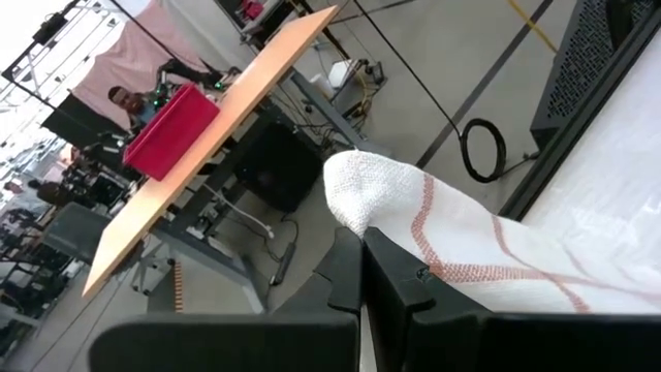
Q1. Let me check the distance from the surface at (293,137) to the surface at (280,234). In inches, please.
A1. 31.3 in

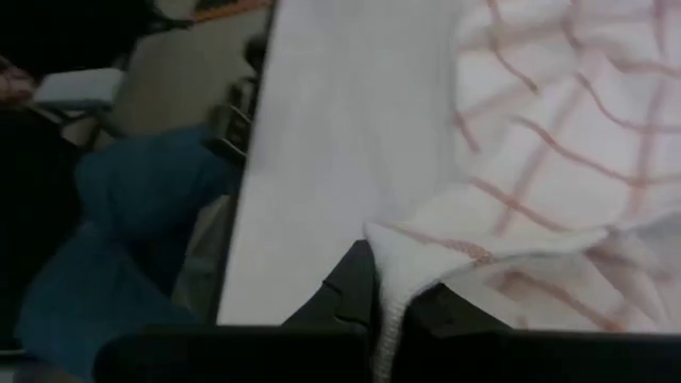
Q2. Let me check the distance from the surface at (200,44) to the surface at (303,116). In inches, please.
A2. 72.8 in

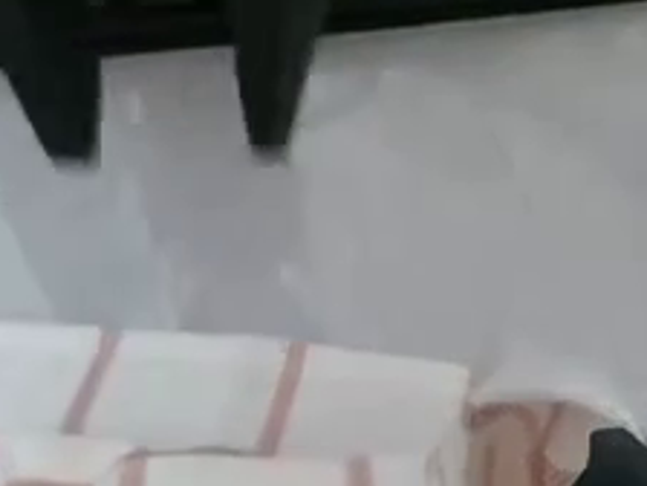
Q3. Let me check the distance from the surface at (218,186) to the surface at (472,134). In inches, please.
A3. 4.3 in

